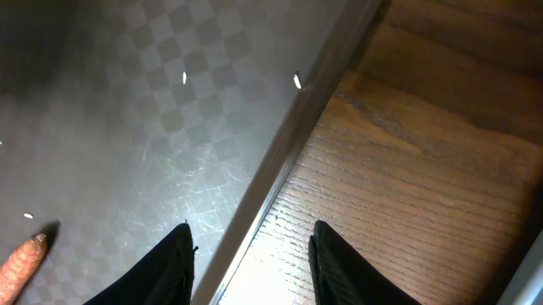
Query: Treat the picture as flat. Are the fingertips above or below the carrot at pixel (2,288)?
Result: In the picture, the fingertips are above the carrot at pixel (2,288).
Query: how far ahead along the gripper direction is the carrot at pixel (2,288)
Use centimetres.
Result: 7 cm or so.
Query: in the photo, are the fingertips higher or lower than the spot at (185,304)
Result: The fingertips are higher in the photo.
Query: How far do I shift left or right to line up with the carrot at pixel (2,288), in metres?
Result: Maybe 0.17 m to the left.
